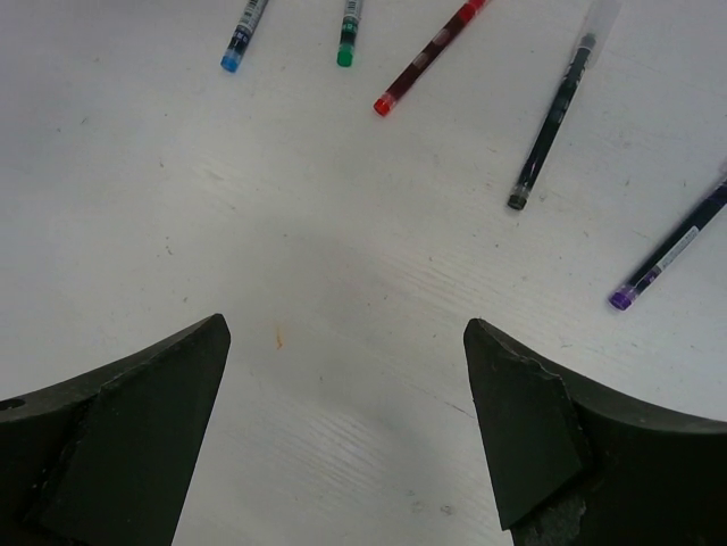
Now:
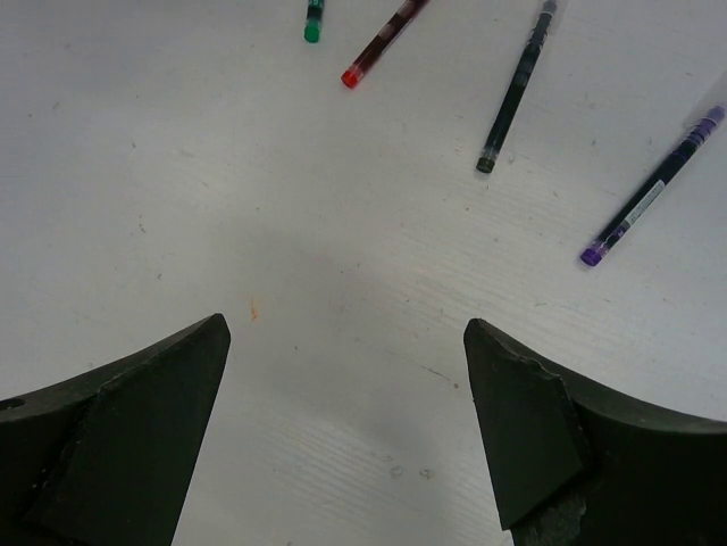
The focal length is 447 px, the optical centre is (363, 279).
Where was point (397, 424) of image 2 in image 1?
[419, 459]
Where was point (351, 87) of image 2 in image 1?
[383, 115]
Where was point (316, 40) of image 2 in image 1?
[349, 65]
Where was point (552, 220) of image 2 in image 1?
[582, 260]
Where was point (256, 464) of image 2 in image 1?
[278, 492]
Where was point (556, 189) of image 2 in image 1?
[587, 229]
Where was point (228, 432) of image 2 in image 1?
[252, 459]
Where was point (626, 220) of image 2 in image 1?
[658, 265]
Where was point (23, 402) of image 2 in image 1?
on the gripper
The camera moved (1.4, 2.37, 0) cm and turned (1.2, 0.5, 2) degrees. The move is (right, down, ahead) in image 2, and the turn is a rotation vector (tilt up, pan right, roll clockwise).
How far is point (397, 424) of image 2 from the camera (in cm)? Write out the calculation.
Same point in image 1: (419, 459)
Lens distortion: small
Corrected for the turn = (419, 459) rotated by (-1.2, -0.5, -2) degrees = (422, 468)
Disparity in y = 468 - 424 = 44 px
Pixels from centre = 468 - 279 = 189 px
Depth = (focal length × move down - pixels from centre × move ahead) / disparity = (447 × 2.37 - 189 × 0) / 44 = (1059.39 - 0) / 44 = 1059.39 / 44 = 24.1 cm
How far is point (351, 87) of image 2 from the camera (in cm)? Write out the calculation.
Same point in image 1: (383, 115)
Lens distortion: small
Corrected for the turn = (383, 115) rotated by (-1.2, -0.5, -2) degrees = (373, 125)
Disparity in y = 125 - 87 = 38 px
Pixels from centre = 125 - 279 = -154 px
Depth = (focal length × move down - pixels from centre × move ahead) / disparity = (447 × 2.37 - (-154) × 0) / 38 = (1059.39 - 0) / 38 = 1059.39 / 38 = 27.9 cm
